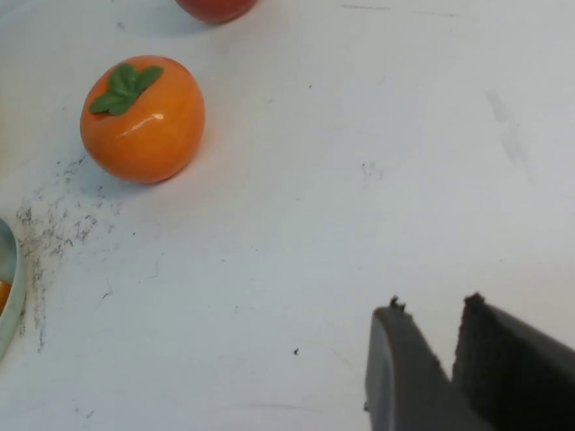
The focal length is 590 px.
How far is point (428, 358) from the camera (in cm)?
8.8
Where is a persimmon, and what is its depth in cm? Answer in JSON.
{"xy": [142, 116], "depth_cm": 35.9}
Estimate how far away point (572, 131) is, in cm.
27.8
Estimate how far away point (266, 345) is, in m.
0.28
